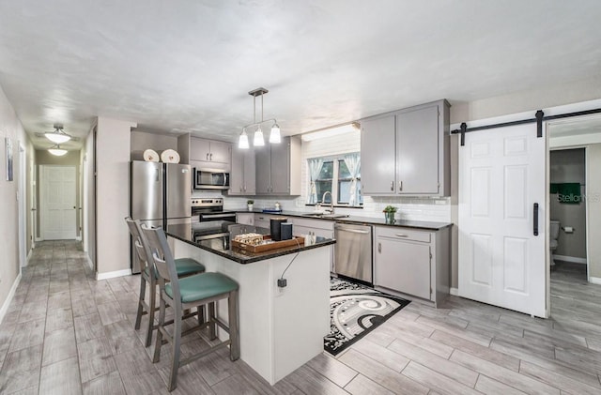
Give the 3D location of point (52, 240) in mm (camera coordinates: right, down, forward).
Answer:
(-6511, 1132, 7254)

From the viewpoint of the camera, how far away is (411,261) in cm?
325

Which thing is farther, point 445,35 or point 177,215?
point 177,215

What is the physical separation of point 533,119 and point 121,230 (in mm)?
5605

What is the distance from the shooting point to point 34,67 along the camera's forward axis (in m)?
2.40

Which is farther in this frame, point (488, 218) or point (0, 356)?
point (488, 218)

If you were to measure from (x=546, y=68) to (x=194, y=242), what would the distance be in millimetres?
3344

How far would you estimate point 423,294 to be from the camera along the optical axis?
316 centimetres

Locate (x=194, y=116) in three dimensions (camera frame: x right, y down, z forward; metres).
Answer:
(-1.53, -1.17, 4.01)

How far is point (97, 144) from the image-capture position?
13.6 ft

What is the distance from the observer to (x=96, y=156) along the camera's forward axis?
424 cm

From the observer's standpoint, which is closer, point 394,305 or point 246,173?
point 394,305

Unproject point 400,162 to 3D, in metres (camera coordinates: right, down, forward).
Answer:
(1.31, -0.46, 3.64)

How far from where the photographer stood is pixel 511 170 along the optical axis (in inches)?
119

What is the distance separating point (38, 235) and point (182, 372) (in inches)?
309

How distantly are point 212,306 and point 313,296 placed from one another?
0.90 m

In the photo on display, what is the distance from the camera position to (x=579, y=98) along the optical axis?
269cm

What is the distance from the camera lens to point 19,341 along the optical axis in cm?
240

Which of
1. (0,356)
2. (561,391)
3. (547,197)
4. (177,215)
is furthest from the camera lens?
(177,215)

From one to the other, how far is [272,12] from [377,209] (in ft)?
10.6

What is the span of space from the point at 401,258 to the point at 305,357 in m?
1.79

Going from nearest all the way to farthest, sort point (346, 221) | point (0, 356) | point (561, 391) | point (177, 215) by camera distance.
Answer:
point (561, 391) → point (0, 356) → point (346, 221) → point (177, 215)

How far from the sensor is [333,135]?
4.91 metres
